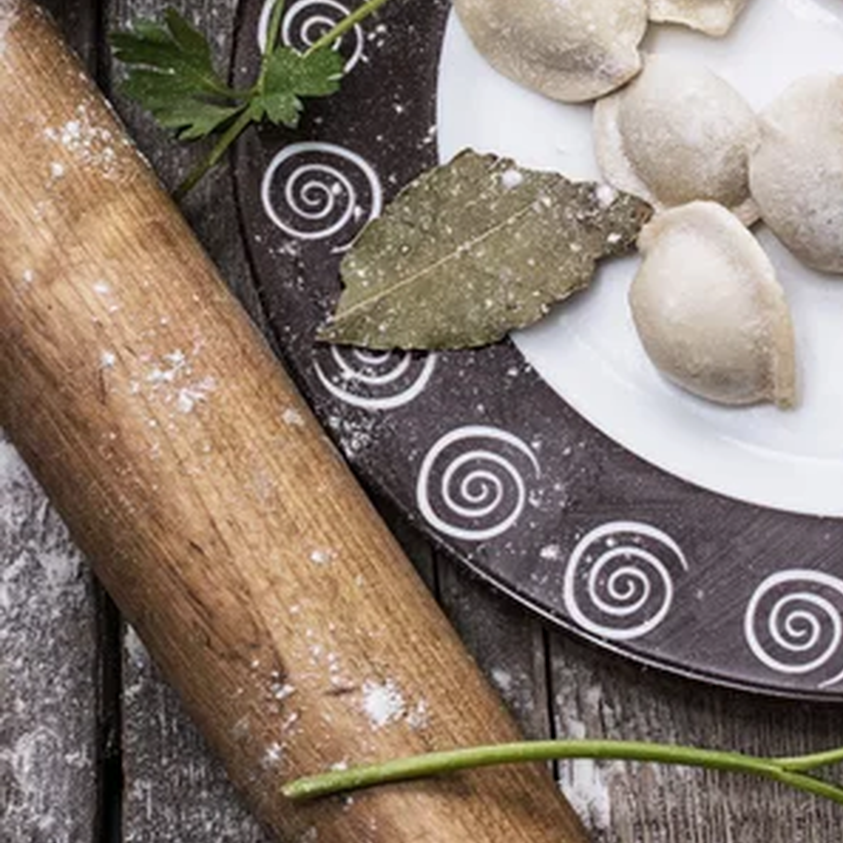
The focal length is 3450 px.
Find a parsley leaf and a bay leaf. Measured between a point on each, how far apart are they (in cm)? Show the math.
Parsley leaf: pixel (202, 86), depth: about 70.0 cm
Bay leaf: pixel (475, 256), depth: about 70.0 cm
Offset across the image: about 6.5 cm
Depth offset = 70.0 - 70.0 = 0.0 cm
Distance = sqrt(offset across the image^2 + depth offset^2) = sqrt(6.5^2 + 0.0^2) = 6.5 cm
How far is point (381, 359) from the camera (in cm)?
70.1
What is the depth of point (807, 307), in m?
0.702
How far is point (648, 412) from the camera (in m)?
0.703
